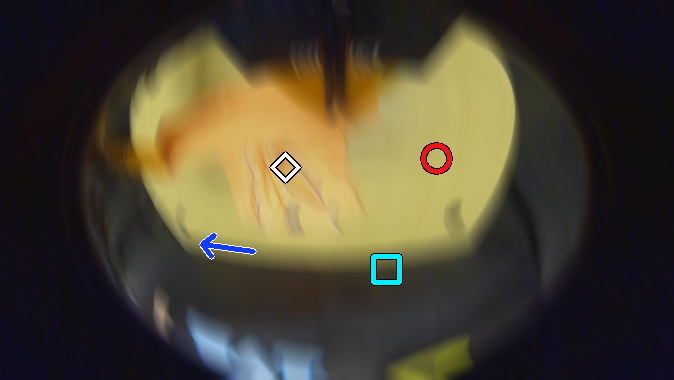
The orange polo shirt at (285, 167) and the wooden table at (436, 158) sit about 294 mm from each other.
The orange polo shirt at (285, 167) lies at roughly 300 mm from the camera.
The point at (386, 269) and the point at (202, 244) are 663 mm apart.
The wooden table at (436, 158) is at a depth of 290 mm.
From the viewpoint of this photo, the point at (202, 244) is 458 mm away.
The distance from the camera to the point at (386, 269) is 423 mm.
